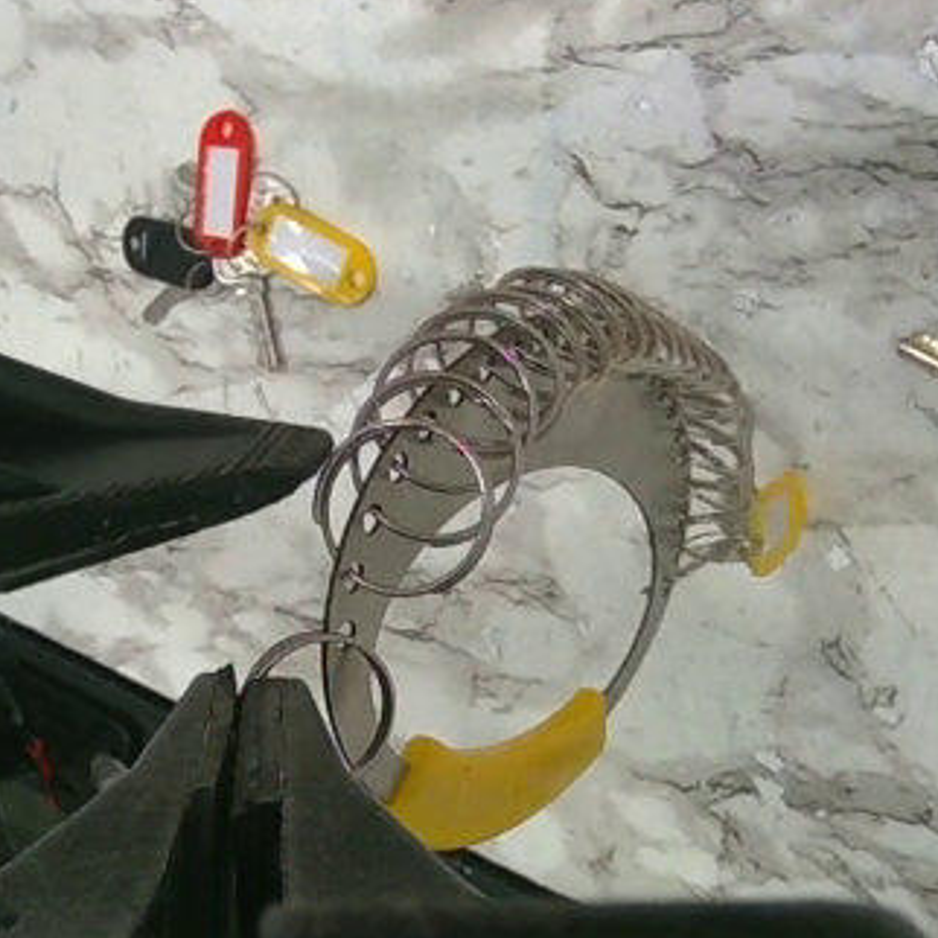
If the image is split into two equal columns numbered 0 and 1 from the left, which holds the yellow tag seen at (298, 243), column 0 or column 1? Answer: column 0
A speaker who always confuses left and right asks for 'the right one' of the yellow grip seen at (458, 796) and the yellow tag seen at (298, 243) in this picture. Which do they actually want, the yellow grip or the yellow tag seen at (298, 243)? Answer: the yellow tag
